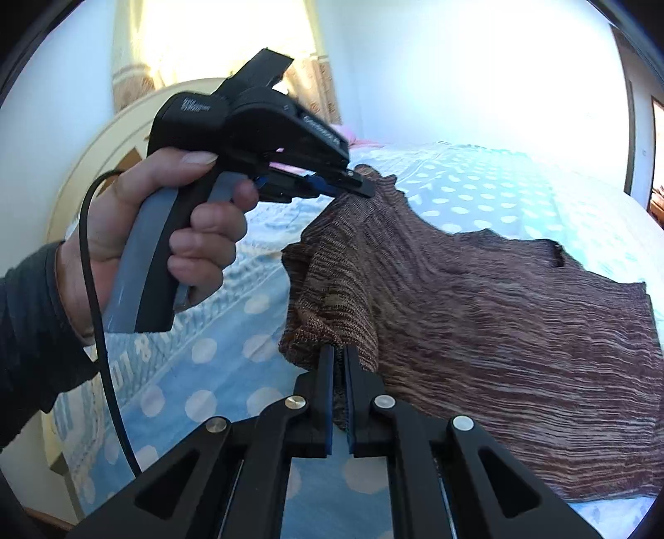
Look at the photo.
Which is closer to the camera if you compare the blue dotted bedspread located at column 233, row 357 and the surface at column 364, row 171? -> Looks like the blue dotted bedspread located at column 233, row 357.
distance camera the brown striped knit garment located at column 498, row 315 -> The depth is 17 cm.
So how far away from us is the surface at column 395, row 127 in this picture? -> That's 185 cm.
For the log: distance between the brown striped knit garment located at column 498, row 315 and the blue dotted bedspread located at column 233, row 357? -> Just about 22 cm.
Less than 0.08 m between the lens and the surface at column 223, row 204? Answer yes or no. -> No.
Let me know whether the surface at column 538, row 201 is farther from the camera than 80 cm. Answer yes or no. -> No.
